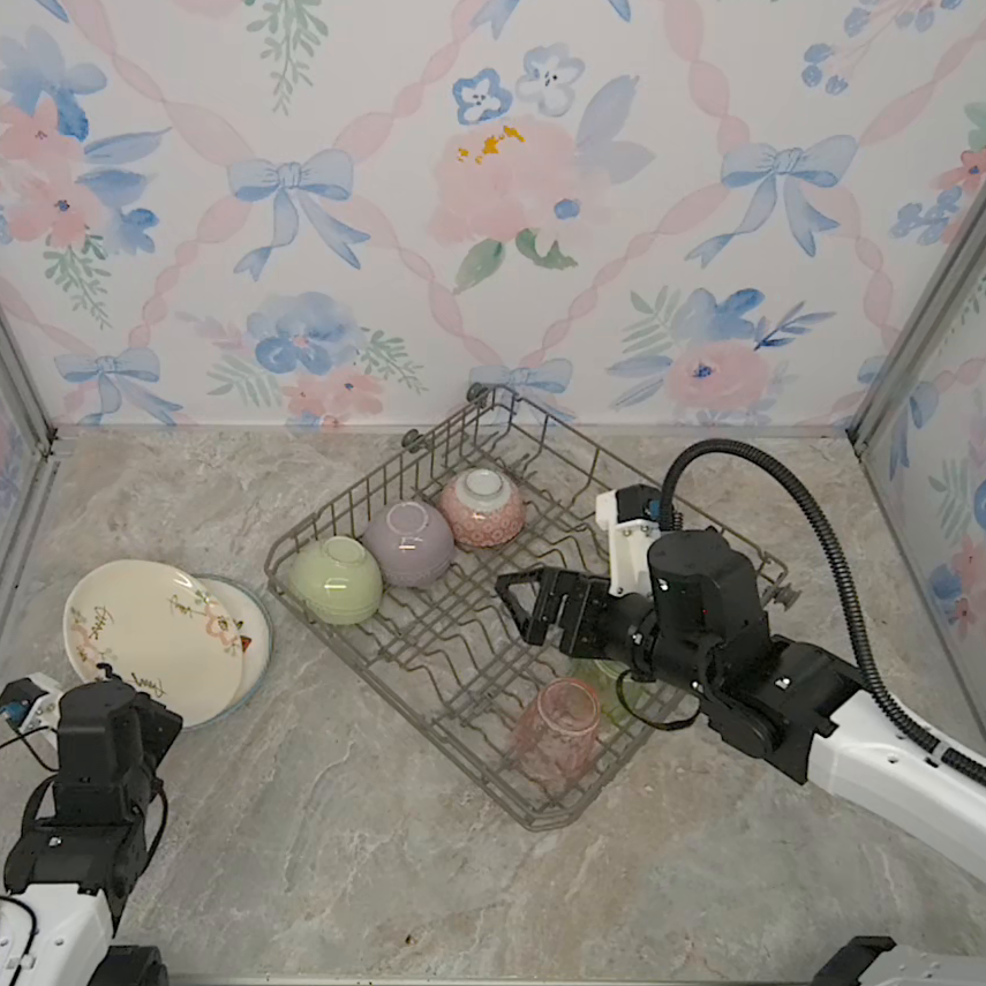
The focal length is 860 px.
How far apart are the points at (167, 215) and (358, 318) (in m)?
0.26
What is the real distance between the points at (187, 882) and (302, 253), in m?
0.72
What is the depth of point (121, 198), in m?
0.99
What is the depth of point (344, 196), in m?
1.00
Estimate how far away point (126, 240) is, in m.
1.03
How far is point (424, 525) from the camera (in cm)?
103.4
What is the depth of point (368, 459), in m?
1.20
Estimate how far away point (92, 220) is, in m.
1.01
